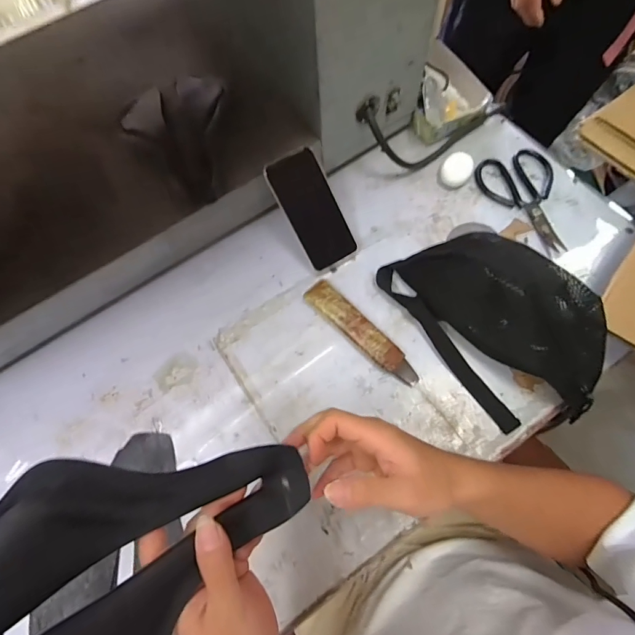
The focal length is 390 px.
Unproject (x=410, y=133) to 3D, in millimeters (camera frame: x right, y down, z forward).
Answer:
(153, -302, 643)

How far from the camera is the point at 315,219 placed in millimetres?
549

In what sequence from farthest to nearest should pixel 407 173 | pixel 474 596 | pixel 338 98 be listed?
pixel 407 173 > pixel 338 98 > pixel 474 596

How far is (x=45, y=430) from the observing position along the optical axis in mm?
508

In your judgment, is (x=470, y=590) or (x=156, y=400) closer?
(x=470, y=590)

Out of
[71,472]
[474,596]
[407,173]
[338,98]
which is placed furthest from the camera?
[407,173]

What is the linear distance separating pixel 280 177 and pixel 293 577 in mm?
485

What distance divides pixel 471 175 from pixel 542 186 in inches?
4.20

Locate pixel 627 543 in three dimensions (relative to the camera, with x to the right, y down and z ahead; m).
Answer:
(0.275, 0.200, 0.346)

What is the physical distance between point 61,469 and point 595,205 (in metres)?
0.707

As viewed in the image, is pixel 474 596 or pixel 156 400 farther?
pixel 156 400

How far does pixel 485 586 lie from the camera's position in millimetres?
437

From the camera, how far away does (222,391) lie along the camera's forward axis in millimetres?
517

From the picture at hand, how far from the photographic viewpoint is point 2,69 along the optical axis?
599 mm

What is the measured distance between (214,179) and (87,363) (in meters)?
0.304

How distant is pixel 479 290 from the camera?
49.4 centimetres

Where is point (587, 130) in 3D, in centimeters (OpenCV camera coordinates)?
(40.9, -28.3, 59.2)

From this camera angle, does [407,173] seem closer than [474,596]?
No

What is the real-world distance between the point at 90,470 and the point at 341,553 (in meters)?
0.303

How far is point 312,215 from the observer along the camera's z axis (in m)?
0.546

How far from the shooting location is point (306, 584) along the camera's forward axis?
431 millimetres

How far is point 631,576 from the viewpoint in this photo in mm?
336

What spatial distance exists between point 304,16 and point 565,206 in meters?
0.453
